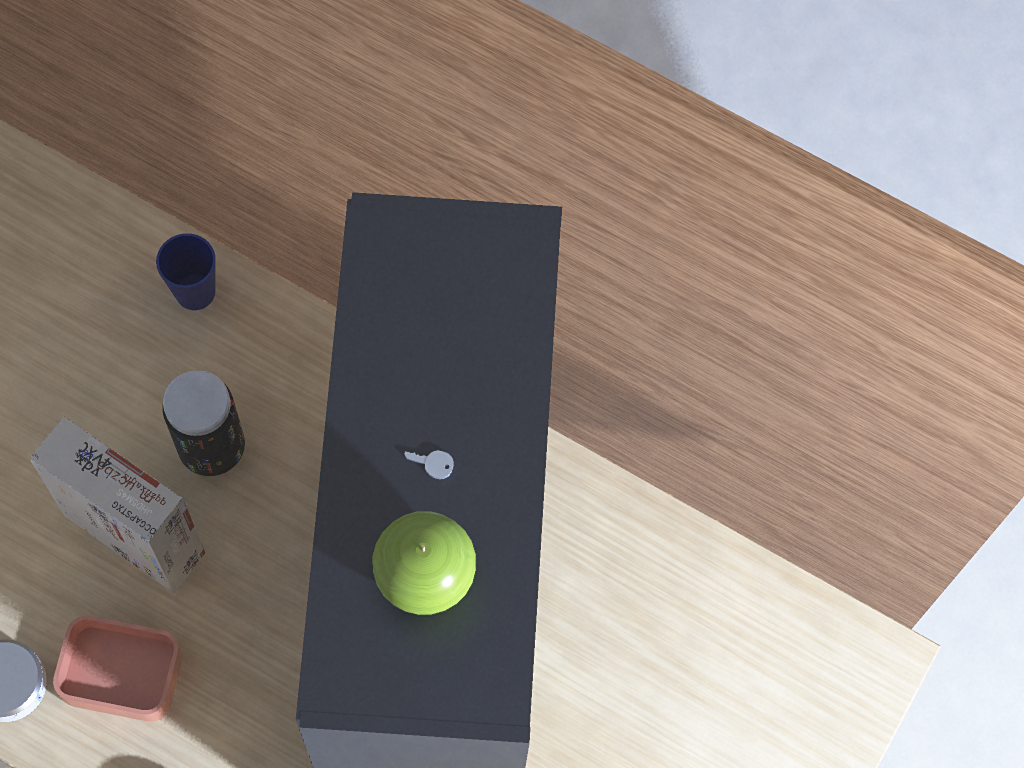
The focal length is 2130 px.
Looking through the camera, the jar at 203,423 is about 2.27 meters away.
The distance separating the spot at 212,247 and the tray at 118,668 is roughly 0.48 meters.
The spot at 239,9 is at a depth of 2.52 meters.
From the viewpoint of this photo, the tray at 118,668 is 2.32 meters away.
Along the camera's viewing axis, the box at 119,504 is 2.17 meters out.
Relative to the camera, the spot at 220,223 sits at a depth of 3.23 meters.
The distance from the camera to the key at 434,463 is 1.74 meters.
